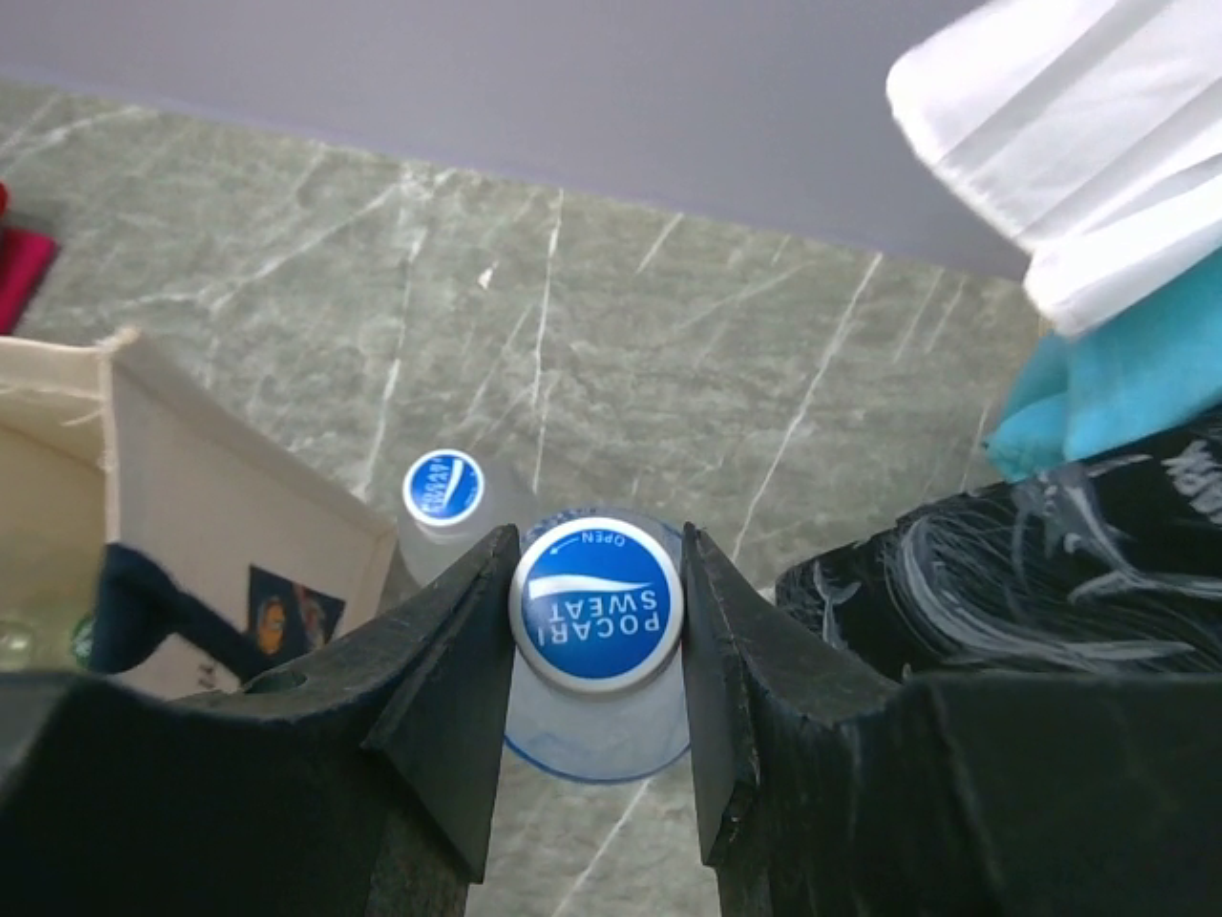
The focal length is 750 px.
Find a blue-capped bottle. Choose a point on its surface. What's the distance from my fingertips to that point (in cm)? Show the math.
Where the fingertips would meet: pixel (598, 547), depth ≈ 14.9 cm
Blue-capped bottle: pixel (596, 597), depth ≈ 12.3 cm
Ahead = object depth − fingertip depth = 12.3 − 14.9 = -2.6 cm
Right of the fingertips ≈ 0.1 cm
Down from the fingertips ≈ 0.5 cm
Total distance = √(ahead² + right² + down²) = √((-2.6)² + 0.1² + 0.5²) = 2.6 cm
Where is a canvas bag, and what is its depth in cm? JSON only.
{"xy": [121, 453], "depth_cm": 21.6}
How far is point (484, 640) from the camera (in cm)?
10.9
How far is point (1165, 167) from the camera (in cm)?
17.2
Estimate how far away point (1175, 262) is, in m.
0.172
